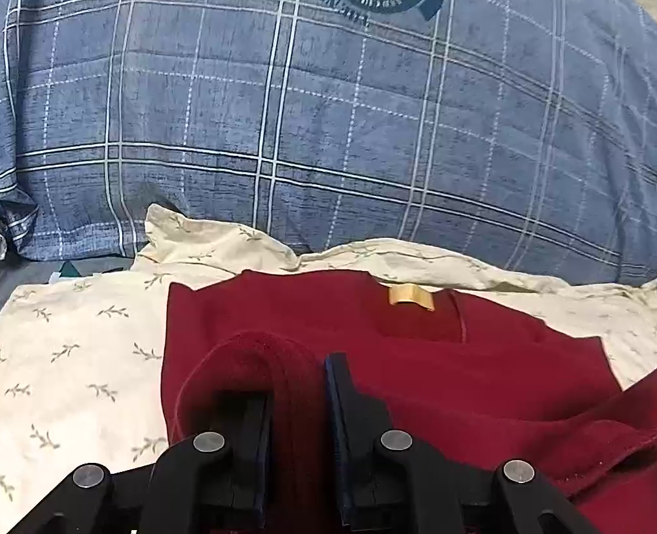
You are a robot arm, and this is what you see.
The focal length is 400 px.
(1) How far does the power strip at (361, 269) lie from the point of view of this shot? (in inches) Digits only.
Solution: no power strip in view
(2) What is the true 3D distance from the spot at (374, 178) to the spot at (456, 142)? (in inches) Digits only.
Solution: 4.0
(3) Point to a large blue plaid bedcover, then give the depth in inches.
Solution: (229, 79), 14.6 inches
